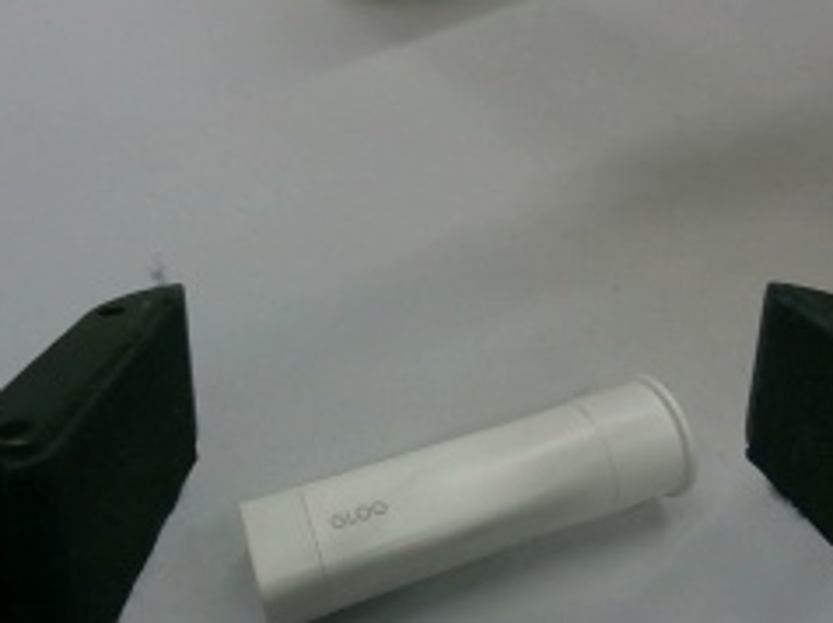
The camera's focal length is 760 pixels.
how long the white glue stick seen at <467, 502> in real life
(a) 13.1 cm
(b) 8.6 cm
(b) 8.6 cm
Across, is the white glue stick seen at <467, 502> bigger than 5.2 cm?
(a) No
(b) Yes
(a) No
Range to the white glue stick seen at <467, 502>?
(a) 22.9 cm
(b) 13.7 cm
(c) 8.3 cm
(b) 13.7 cm
